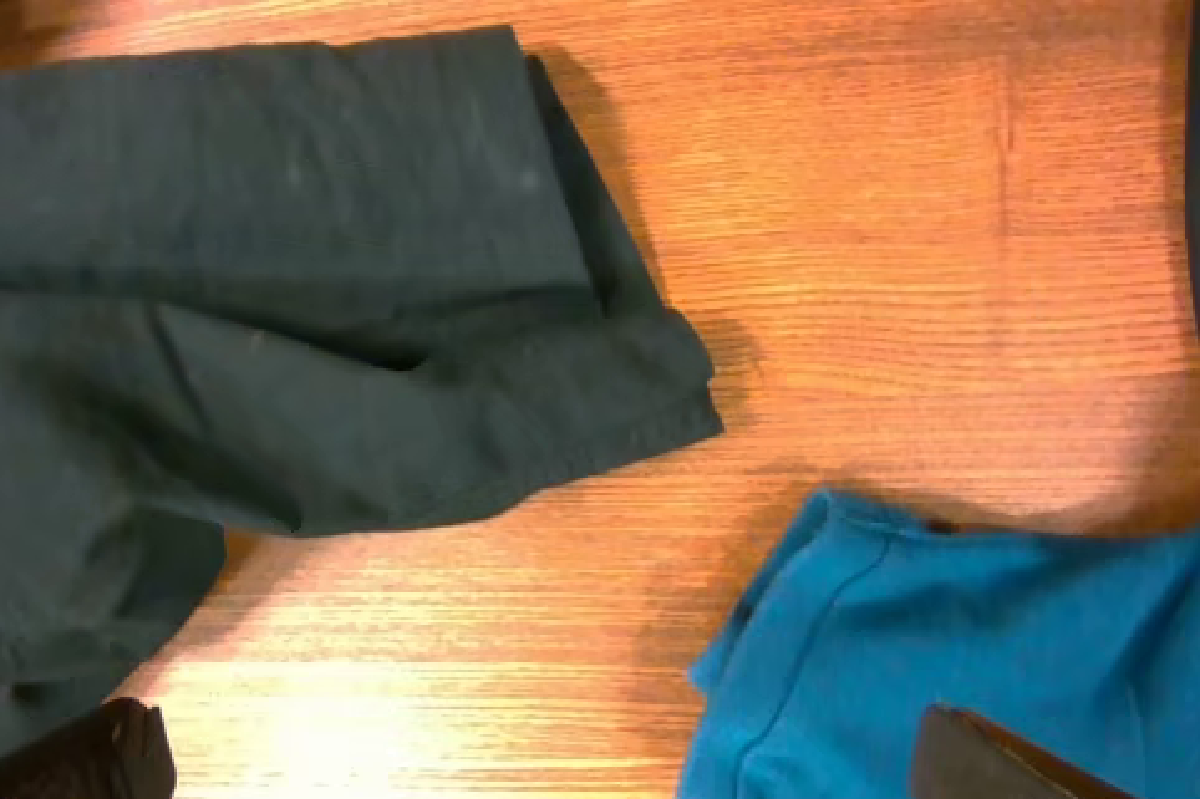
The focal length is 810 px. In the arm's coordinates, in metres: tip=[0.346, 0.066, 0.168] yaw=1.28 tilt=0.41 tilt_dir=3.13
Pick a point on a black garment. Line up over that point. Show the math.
Black garment: at (180, 294)
Going straight down, the gripper lands at: (605, 532)
Offset right in the picture: about -0.139 m
Offset up in the picture: about 0.078 m
Picture right, in the arm's axes = (cos(yaw), sin(yaw)) = (cos(1.28), sin(1.28)) = (0.287, 0.958)
Picture up, in the arm's axes = (-sin(yaw), cos(yaw)) = (-0.958, 0.287)
Move = offset right * picture right + offset up * picture up = -0.139 * (0.287, 0.958) + 0.078 * (-0.958, 0.287) = (-0.115, -0.111) m
Goal = tip + move = (0.346, 0.066) + (-0.115, -0.111) = (0.231, -0.045) m
Distance to move = sqrt((-0.115)^2 + (-0.111)^2) = 0.160 m
Lined up before the move (within 0.02 m)? 0.160 >= 0.02, so no
